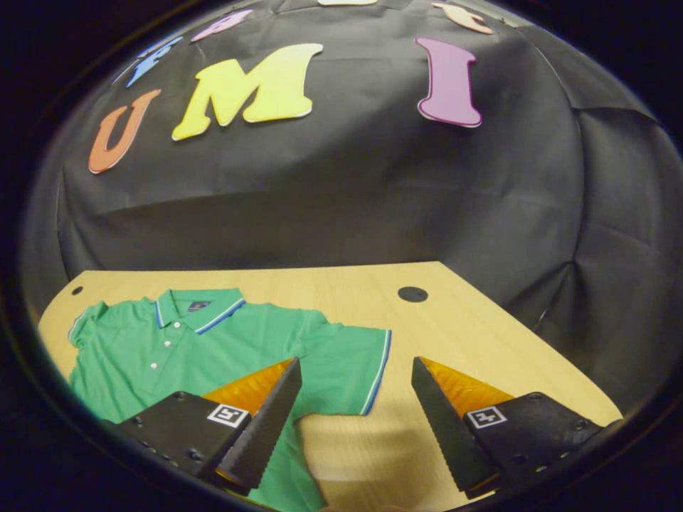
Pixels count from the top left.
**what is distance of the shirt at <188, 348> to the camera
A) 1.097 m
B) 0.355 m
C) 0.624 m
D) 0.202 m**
D

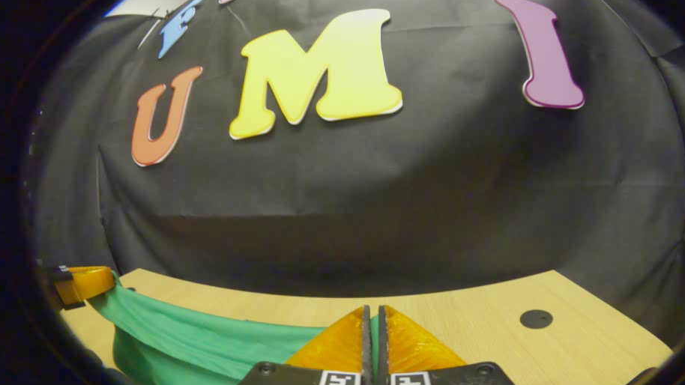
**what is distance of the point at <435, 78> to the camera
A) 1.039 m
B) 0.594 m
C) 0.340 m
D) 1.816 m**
C

